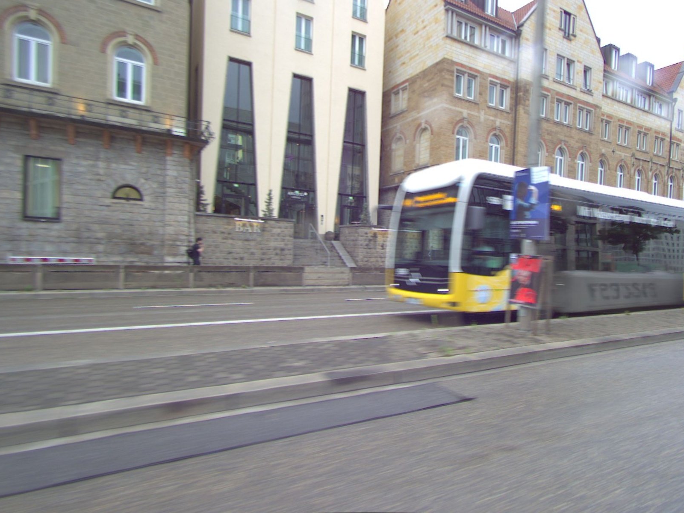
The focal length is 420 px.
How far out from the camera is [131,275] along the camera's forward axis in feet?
47.8

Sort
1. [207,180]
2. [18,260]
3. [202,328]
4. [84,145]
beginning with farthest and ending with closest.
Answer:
[207,180]
[84,145]
[18,260]
[202,328]

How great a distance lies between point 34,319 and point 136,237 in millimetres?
9784

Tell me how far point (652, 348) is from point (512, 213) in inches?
124

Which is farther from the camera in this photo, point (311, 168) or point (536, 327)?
point (311, 168)

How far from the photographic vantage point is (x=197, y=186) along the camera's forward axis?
20595mm

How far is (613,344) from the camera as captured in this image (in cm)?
676

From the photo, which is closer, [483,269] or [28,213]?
[483,269]

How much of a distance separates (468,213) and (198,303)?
24.0 feet

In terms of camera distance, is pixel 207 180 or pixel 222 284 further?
pixel 207 180

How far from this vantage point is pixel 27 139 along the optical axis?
16.5 m

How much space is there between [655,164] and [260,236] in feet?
121

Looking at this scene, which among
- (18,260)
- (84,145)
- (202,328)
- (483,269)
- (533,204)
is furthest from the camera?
(84,145)

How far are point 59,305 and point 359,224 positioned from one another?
1499 centimetres

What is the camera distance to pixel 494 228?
8476mm

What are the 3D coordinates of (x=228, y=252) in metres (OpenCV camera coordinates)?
(-5.31, -0.16, 20.30)

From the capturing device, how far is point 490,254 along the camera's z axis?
28.5 feet

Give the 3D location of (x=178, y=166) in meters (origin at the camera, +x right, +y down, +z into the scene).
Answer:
(-6.95, -3.71, 18.54)

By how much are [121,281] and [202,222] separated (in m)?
5.88

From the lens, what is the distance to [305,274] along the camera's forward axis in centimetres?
1730

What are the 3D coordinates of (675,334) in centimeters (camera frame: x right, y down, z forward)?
(653, 146, 780)

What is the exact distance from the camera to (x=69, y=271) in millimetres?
13754

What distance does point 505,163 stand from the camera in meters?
9.28
